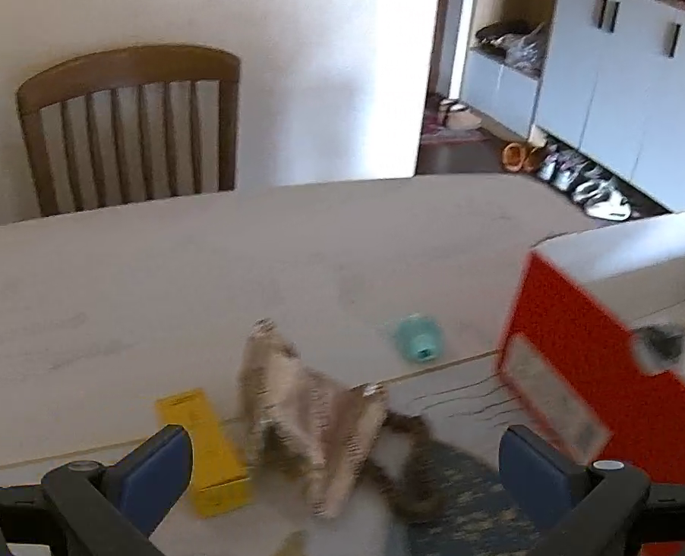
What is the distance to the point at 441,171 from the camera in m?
2.501

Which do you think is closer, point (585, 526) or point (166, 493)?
point (585, 526)

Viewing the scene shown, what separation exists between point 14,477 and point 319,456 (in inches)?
7.44

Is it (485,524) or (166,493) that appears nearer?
(166,493)

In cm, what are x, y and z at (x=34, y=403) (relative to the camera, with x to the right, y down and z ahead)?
(-20.9, 8.4, 33.9)

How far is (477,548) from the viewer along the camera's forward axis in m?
0.285

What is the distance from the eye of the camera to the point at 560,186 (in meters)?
2.417

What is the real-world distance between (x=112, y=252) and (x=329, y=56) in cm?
91.4

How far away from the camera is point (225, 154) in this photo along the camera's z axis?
1156 mm

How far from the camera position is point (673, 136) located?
74.62 inches

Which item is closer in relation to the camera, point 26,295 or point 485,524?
point 485,524

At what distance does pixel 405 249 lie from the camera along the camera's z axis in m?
0.527

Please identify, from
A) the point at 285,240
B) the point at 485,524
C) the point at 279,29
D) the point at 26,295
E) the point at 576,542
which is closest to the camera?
the point at 576,542

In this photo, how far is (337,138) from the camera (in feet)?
4.520

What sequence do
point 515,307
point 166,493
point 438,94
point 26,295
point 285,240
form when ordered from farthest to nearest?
point 438,94
point 285,240
point 26,295
point 515,307
point 166,493

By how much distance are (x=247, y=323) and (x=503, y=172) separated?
236.1 centimetres

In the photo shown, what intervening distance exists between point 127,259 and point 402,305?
0.797 ft

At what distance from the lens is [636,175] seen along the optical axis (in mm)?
2124

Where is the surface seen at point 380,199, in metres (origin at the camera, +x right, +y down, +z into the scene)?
(0.040, -0.085, 0.606)

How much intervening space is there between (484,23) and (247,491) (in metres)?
3.124

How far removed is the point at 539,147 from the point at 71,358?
8.616 ft

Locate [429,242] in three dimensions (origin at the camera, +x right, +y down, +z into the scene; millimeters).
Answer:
(84, -35, 545)

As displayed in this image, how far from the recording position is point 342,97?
51.71 inches
